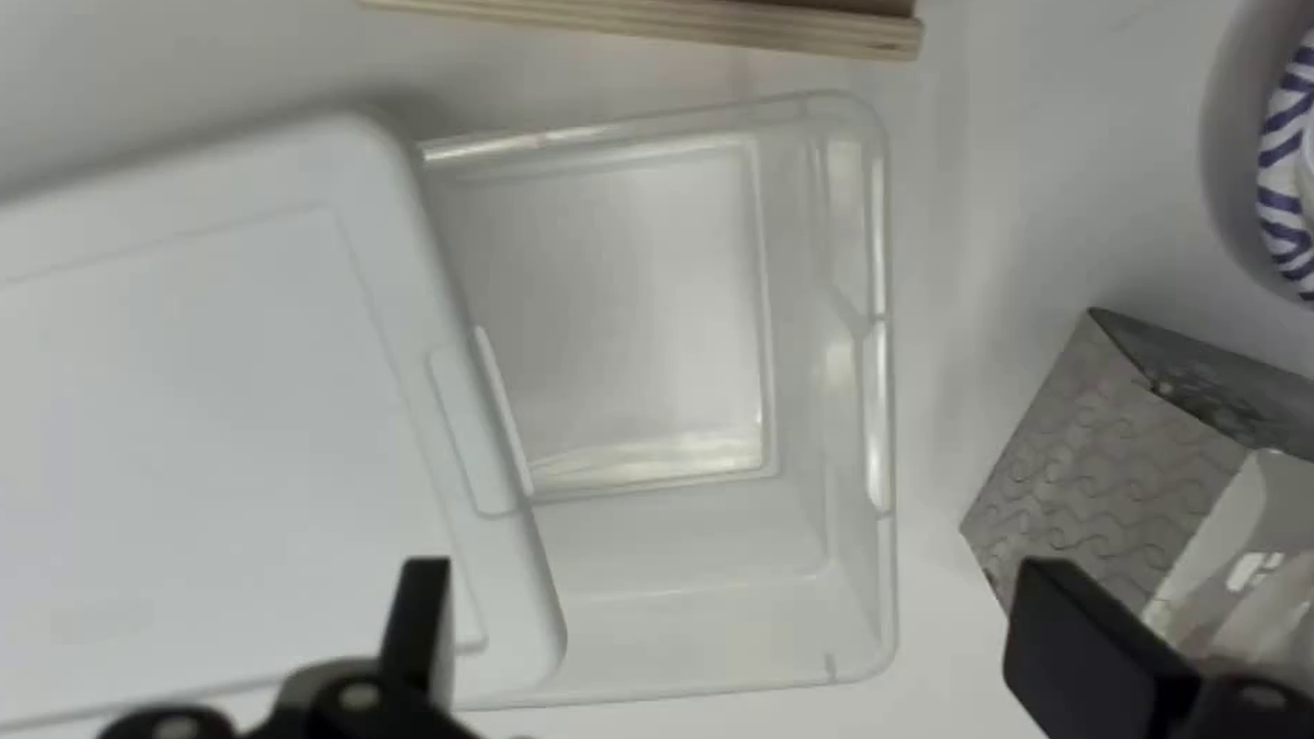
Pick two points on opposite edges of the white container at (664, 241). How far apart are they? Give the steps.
True size: about 25.5 cm
Edge pixels: (649, 119), (712, 691)
Apparent size = sqrt((712 - 649)^2 + (691 - 119)^2) = 575 px
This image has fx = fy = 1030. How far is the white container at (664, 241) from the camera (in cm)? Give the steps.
Distance = focal length * true size / apparent size = 1030 * 25.5 / 575 = 45.7 cm
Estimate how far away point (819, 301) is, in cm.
42.4
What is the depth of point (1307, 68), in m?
0.343
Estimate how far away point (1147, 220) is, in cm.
39.8
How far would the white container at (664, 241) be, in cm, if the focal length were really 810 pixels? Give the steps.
Distance = focal length * true size / apparent size = 810 * 25.5 / 575 = 35.9 cm
